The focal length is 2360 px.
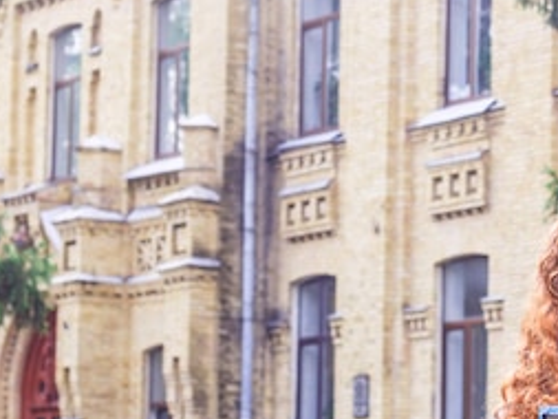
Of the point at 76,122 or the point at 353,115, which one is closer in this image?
the point at 353,115

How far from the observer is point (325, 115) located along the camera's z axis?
97.4 feet

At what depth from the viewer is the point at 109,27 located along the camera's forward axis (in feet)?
108

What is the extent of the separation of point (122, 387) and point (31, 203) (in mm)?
2993

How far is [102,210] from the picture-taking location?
103ft

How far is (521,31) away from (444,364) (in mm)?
3999

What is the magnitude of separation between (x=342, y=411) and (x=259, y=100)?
4.43 meters

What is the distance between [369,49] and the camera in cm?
2846

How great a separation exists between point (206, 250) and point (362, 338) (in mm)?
2785

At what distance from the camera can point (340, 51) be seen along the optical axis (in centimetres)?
2920

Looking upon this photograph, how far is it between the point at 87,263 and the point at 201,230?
217 cm

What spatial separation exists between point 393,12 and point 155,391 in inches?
251

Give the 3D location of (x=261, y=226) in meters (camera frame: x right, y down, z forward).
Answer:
(-0.22, 0.21, 30.09)

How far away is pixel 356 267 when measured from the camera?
28.3 meters

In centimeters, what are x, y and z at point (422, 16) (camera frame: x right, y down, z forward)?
(170, -229, 2793)

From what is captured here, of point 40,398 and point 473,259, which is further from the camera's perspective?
point 40,398

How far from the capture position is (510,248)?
26.0m

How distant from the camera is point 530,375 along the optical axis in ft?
12.5

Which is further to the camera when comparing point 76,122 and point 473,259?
point 76,122

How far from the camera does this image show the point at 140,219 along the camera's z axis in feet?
102

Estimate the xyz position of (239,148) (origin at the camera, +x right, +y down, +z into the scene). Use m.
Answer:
(-0.51, -0.78, 30.25)
